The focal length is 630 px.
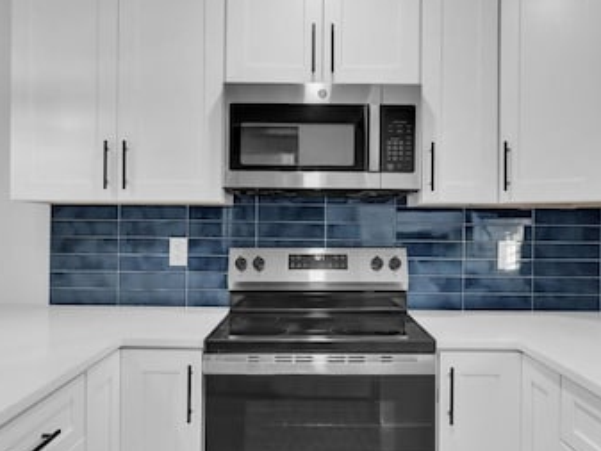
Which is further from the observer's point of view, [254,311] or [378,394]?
[254,311]

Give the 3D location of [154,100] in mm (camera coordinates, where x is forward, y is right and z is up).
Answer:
(2334, -539, 460)

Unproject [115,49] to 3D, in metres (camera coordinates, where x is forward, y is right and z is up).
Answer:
(2.33, -0.68, 0.65)

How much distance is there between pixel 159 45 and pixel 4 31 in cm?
81

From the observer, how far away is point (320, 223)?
2634 mm

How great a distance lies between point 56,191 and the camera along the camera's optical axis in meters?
2.34

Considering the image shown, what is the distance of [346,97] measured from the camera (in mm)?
2288

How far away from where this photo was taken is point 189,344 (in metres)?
2.03

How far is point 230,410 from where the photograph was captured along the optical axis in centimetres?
201

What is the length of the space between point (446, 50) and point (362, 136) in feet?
1.47

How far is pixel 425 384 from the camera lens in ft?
6.59

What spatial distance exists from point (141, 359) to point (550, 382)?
1.26 metres

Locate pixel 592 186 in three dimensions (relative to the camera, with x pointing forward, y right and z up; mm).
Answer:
(2058, 954, 128)

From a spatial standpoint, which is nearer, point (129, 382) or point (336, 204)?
point (129, 382)

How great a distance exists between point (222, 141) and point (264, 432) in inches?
40.7

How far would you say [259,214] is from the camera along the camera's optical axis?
264cm

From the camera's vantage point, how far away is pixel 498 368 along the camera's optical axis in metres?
2.04

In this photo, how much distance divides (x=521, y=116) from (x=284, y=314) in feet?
3.83

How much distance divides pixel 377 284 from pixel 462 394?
2.22 ft

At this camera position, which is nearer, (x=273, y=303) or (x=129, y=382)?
(x=129, y=382)

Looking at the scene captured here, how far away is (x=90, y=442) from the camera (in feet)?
5.92
